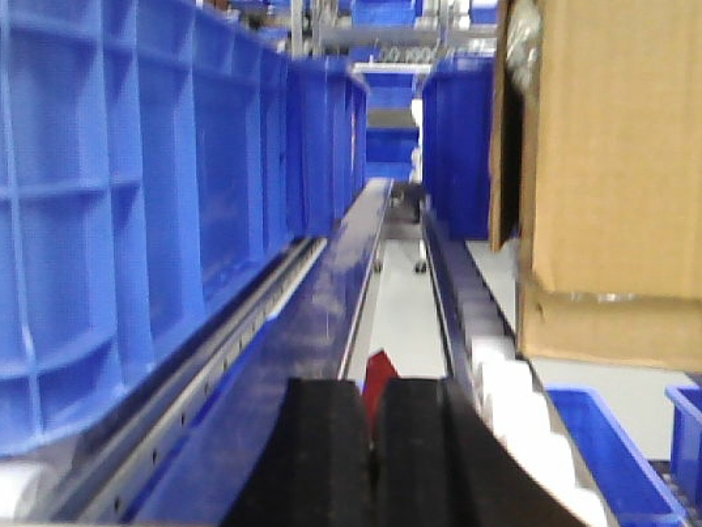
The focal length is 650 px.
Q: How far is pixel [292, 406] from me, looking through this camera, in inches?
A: Its depth is about 3.9 in.
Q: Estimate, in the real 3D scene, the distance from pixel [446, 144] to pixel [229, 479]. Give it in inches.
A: 18.5 in
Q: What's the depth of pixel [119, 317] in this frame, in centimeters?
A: It's roughly 26.1 cm from the lens.
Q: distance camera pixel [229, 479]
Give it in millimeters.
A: 202 mm, roughly.
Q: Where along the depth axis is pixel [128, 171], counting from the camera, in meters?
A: 0.256 m.
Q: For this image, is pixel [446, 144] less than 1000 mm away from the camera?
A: yes
